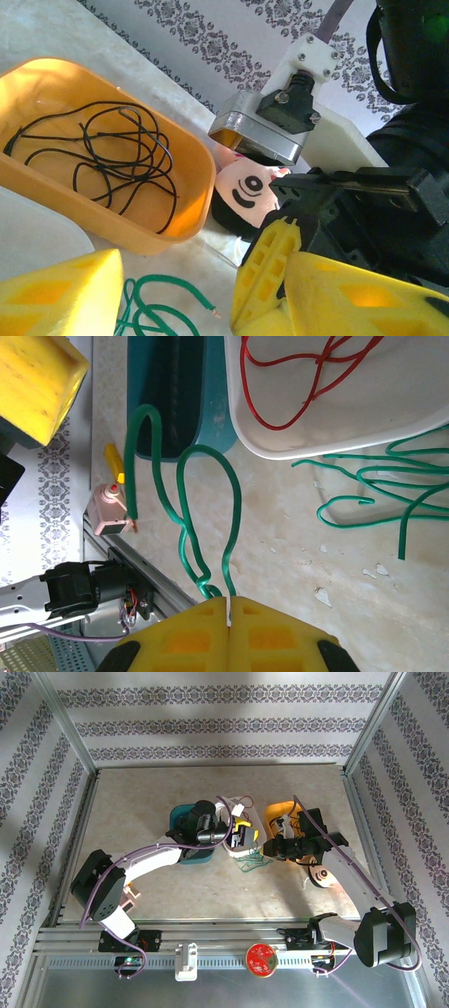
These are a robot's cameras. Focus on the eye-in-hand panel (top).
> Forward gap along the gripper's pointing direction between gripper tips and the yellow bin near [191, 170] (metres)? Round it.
0.27 metres ahead.
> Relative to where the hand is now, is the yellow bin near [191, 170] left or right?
Left, judging by the image.
